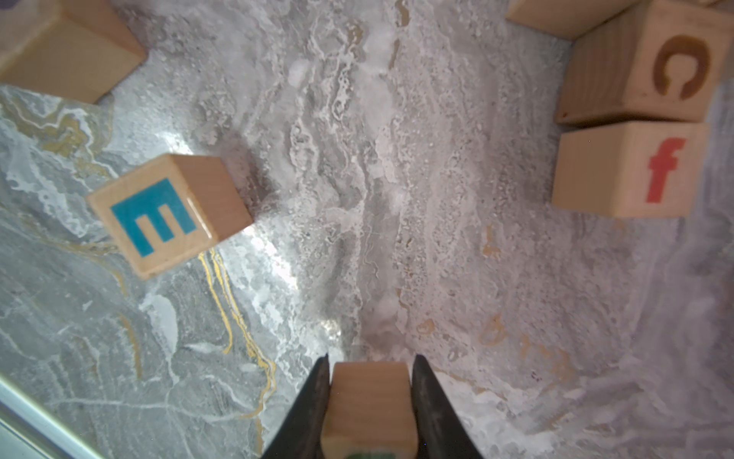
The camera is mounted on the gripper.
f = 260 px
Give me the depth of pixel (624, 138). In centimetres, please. I'd estimate 8.4 cm.
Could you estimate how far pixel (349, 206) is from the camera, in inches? Roughly 4.4 in.
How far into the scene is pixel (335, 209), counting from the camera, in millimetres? Roughly 112 mm.
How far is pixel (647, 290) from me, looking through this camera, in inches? Roughly 5.1 in from the viewpoint.
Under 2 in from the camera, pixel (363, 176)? No.
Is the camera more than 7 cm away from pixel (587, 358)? Yes.
